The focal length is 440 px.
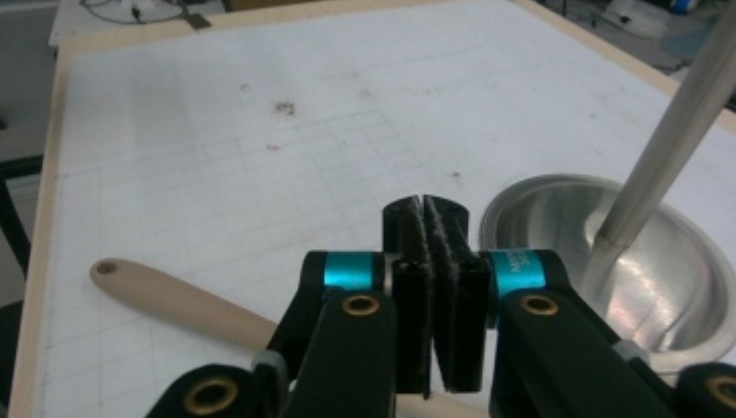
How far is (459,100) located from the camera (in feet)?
1.27

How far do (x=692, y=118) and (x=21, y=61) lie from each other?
2.40m

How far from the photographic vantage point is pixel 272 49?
0.45 m

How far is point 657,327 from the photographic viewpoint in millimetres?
221

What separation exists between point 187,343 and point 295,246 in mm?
79

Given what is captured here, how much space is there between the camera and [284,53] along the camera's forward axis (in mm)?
446

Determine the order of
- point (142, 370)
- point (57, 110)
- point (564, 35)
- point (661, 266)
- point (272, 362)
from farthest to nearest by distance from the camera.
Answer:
point (564, 35)
point (57, 110)
point (661, 266)
point (142, 370)
point (272, 362)

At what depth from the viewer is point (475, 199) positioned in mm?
296

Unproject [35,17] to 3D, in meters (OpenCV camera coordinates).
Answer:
(-1.650, -0.951, 2.219)

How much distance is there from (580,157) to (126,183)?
32.8cm

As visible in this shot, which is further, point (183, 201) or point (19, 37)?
point (19, 37)

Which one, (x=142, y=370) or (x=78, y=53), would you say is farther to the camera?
(x=78, y=53)

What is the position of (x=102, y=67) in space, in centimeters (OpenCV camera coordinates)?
(-25.1, -13.3, 42.1)

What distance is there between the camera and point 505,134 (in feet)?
1.16

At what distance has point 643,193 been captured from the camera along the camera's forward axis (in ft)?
0.72

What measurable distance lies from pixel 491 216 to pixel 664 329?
110 mm

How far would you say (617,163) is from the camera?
327 millimetres

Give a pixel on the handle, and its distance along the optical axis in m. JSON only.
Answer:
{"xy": [175, 301], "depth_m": 0.220}
